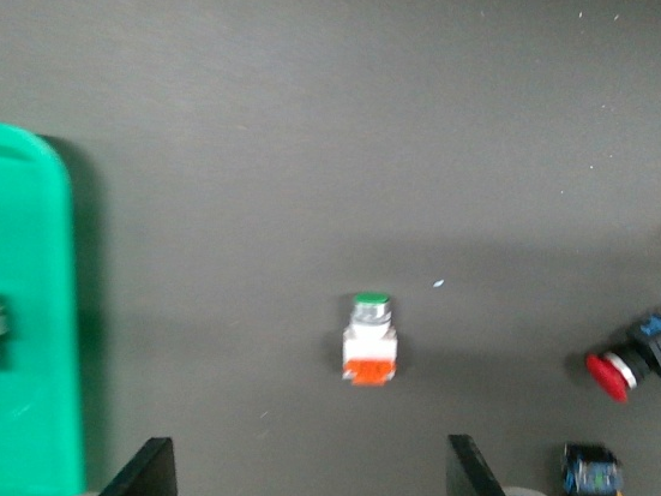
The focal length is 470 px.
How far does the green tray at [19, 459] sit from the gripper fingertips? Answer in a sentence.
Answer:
It's 36.2 centimetres.
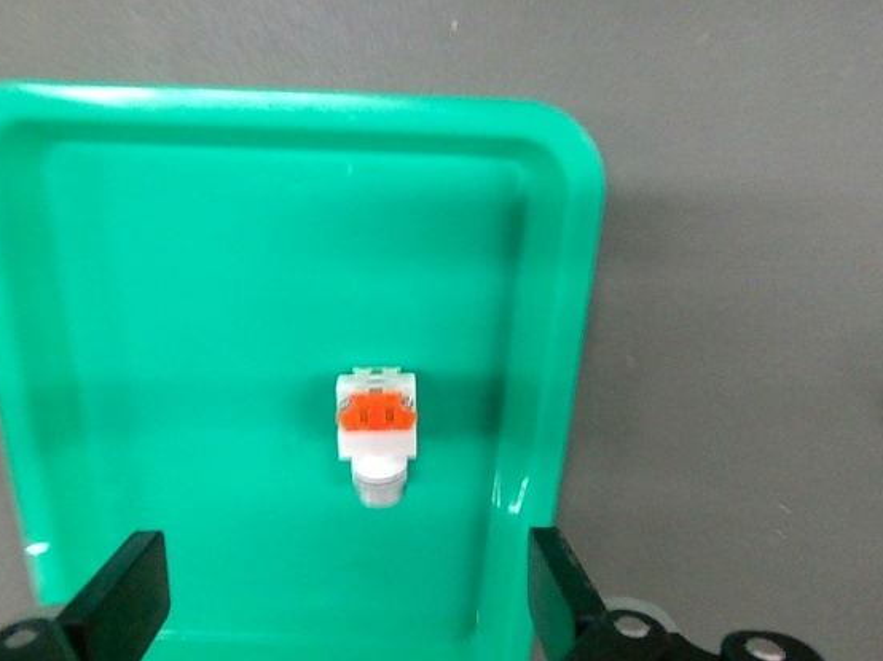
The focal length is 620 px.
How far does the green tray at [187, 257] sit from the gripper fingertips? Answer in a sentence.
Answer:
It's 17.4 centimetres.
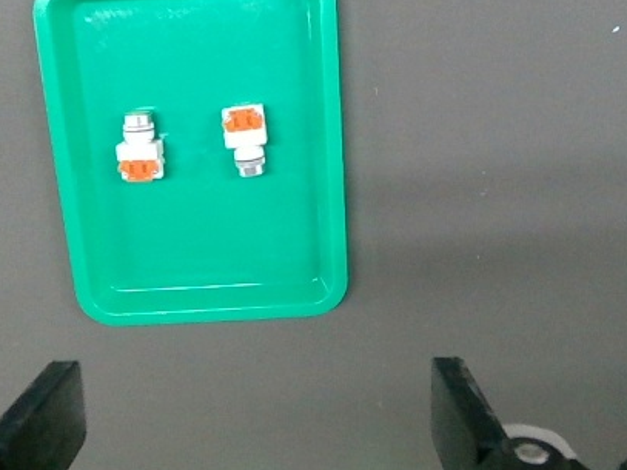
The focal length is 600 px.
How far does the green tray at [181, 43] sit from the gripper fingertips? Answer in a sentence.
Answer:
It's 43.5 centimetres.
